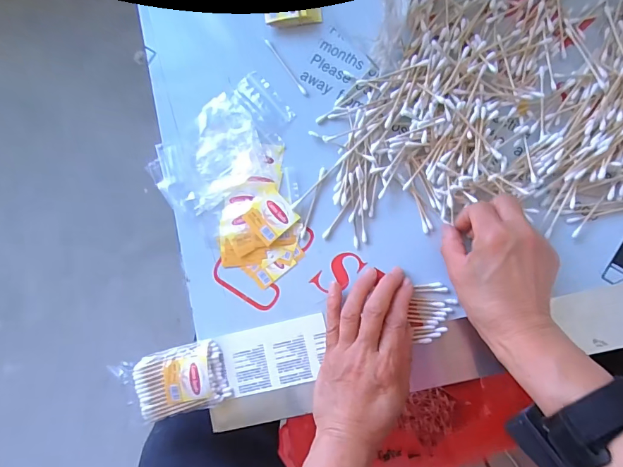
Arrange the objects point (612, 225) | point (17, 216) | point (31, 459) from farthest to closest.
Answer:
point (31, 459) > point (17, 216) > point (612, 225)

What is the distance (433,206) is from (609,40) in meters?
0.226

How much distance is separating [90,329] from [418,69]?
911 mm

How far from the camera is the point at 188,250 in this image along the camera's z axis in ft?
1.345

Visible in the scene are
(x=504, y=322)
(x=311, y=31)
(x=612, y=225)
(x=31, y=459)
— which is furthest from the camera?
(x=31, y=459)

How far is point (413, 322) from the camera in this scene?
364mm

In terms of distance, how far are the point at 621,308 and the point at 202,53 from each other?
0.480 metres

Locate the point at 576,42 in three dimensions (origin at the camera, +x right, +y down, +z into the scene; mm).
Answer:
(250, -180, 356)

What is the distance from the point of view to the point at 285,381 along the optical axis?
1.246ft

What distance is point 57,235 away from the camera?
920 mm

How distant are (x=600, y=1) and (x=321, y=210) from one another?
33.3cm

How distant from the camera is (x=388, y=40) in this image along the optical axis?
36.9cm

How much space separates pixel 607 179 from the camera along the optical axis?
0.335 meters

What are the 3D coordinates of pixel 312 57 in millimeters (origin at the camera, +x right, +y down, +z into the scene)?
(2, -178, 407)

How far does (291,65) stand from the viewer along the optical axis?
40.9cm

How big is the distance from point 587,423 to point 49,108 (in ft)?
3.654

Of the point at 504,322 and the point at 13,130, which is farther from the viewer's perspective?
the point at 13,130

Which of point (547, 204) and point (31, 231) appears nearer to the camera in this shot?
point (547, 204)

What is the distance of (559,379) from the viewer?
24.1 cm

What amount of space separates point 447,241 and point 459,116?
11.4 cm

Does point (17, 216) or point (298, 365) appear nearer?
point (298, 365)

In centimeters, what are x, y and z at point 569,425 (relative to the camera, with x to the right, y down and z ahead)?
(15.4, 11.5, 22.5)

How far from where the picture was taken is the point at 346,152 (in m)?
0.384
